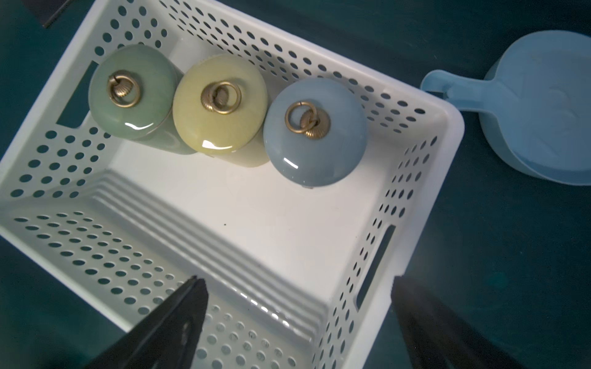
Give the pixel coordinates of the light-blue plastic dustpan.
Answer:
(543, 105)

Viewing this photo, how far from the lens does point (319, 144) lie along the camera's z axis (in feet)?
0.487

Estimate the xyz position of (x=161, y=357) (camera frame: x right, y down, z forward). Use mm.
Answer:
(-46, 59, 72)

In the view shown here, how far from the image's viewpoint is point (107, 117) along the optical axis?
168 millimetres

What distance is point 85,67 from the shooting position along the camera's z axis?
19.6 centimetres

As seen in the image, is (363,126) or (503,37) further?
(503,37)

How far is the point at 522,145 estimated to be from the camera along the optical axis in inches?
8.22

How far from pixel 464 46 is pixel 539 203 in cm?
17.7

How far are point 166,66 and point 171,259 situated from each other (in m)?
0.190

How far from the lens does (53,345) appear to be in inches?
9.76

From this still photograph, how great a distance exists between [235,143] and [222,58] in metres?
0.066

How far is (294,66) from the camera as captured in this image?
0.650 feet

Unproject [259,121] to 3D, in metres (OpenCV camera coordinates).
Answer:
(-0.028, -0.039, 0.159)

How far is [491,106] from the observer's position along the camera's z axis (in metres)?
0.209

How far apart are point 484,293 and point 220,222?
11.41 inches

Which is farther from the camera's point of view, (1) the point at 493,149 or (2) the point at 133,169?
(2) the point at 133,169

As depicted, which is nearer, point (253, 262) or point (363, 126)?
point (363, 126)

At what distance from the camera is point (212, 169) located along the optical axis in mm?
251
